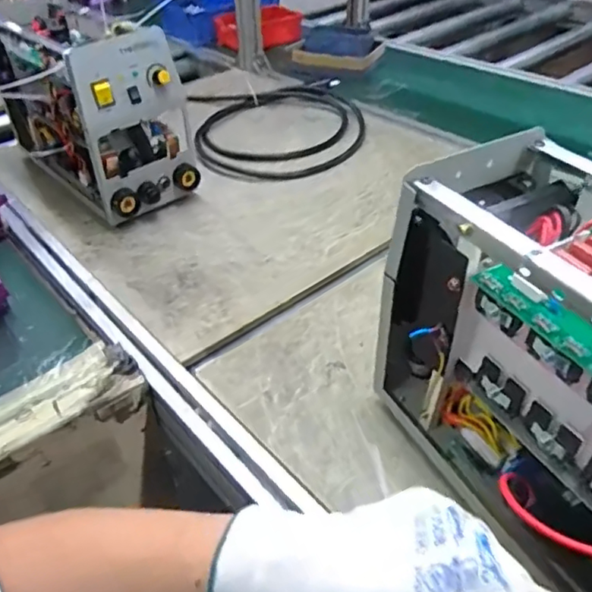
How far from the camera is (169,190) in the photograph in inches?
32.37

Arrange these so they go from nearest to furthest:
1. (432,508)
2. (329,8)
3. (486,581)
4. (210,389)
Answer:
(486,581) < (432,508) < (210,389) < (329,8)

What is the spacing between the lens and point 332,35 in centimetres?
124.3

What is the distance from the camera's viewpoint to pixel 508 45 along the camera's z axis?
5.002ft

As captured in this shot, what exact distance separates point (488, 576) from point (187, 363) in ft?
1.403

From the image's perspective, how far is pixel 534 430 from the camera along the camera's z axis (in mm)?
386

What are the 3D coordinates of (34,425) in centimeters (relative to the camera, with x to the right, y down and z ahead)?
(-24.5, 12.1, 51.6)

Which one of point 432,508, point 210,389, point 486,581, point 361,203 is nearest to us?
point 486,581

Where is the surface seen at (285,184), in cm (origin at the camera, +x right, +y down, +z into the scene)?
(-1.7, -17.6, 89.2)

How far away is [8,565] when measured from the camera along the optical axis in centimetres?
30.1

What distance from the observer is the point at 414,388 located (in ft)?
1.765

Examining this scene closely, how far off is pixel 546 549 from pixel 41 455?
17.05 inches

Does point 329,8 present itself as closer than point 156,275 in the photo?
No

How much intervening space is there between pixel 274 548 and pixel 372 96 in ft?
3.394

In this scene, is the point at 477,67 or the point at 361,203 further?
the point at 477,67

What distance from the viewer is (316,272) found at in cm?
71.5

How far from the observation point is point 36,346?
1.982 feet

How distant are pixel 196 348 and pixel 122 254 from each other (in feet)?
0.693

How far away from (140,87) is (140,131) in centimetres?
9.0

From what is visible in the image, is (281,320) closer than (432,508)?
No

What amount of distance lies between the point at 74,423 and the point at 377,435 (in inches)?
11.43

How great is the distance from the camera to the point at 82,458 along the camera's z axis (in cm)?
55.5

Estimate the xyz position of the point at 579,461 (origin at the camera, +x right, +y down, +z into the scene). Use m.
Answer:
(0.181, 0.106, 0.375)
